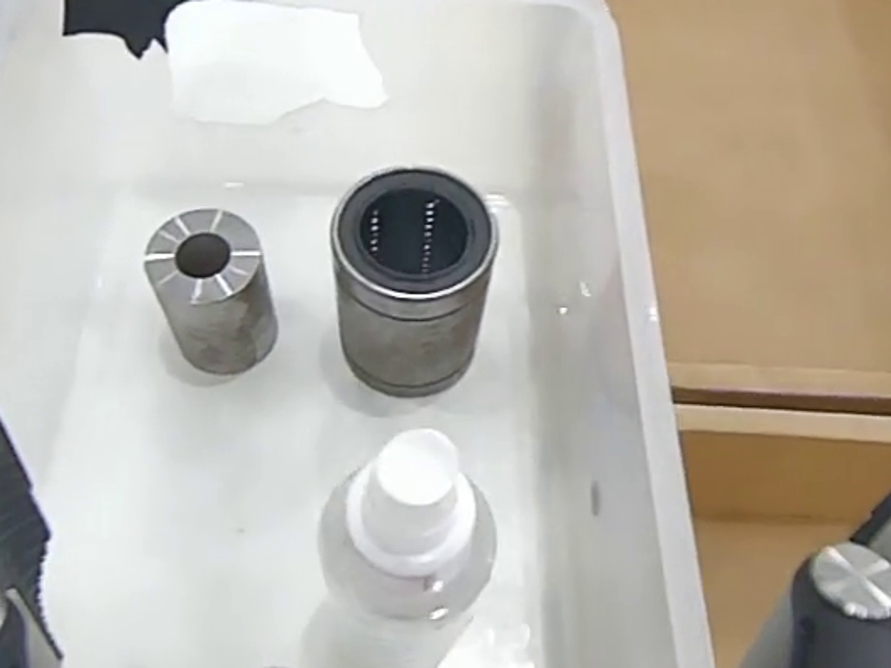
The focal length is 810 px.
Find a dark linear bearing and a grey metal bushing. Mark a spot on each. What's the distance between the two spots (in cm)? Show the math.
Dark linear bearing: at (415, 305), depth ~ 24.0 cm
Grey metal bushing: at (207, 290), depth ~ 25.9 cm
Difference in the image plane ~ 6.7 cm
Depth difference = 25.9 - 24.0 = 1.9 cm
Straight-line distance = sqrt(difference in the image plane**2 + depth difference**2) = sqrt(6.7**2 + 1.9**2) = 7.0 cm
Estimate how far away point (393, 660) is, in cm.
25.8
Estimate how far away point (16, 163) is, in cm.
26.0
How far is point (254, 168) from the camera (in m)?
0.332
